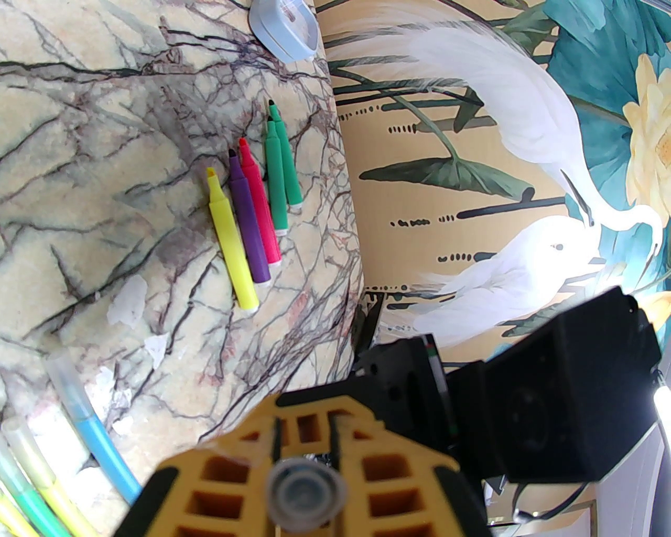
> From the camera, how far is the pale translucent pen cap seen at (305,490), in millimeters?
56
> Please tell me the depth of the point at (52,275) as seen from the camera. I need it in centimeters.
13.5
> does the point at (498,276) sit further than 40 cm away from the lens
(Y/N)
Y
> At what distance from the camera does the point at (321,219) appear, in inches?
19.1
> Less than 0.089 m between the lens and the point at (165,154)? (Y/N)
N
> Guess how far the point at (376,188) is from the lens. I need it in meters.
0.679
